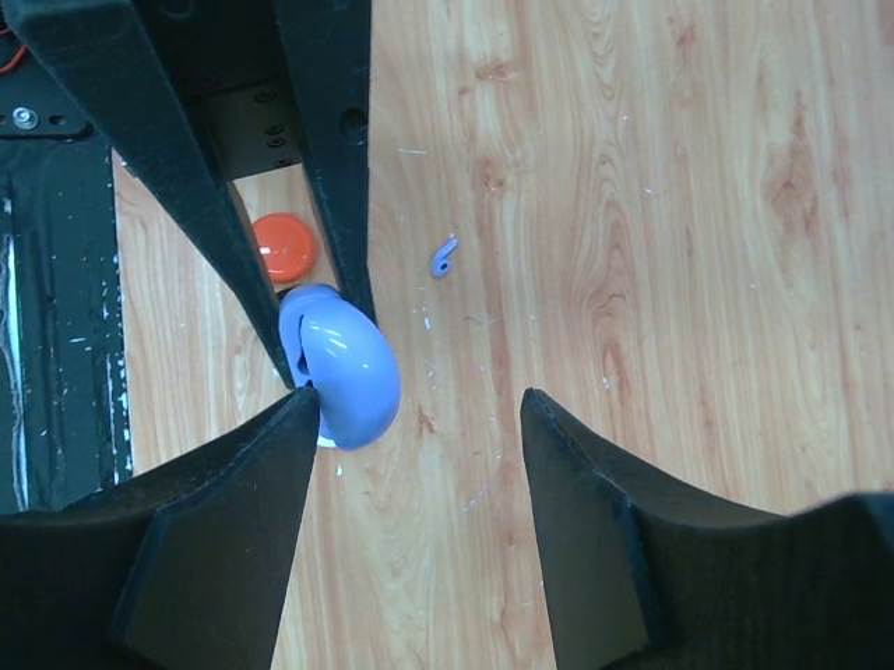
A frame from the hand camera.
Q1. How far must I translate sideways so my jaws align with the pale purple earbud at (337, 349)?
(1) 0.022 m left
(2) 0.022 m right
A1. (1)

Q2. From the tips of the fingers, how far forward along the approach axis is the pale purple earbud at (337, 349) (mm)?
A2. 9 mm.

